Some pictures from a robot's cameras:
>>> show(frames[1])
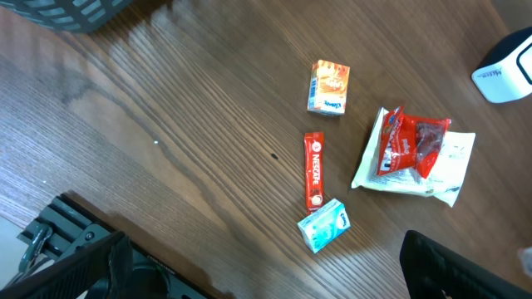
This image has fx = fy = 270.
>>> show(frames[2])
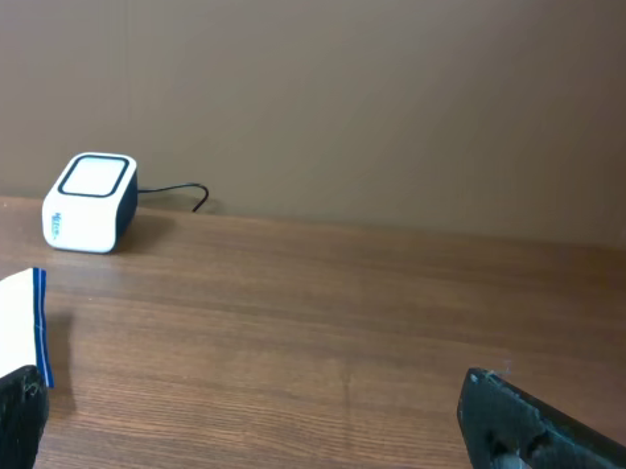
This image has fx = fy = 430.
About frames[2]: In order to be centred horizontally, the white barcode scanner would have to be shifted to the right.
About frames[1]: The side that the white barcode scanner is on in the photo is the right.
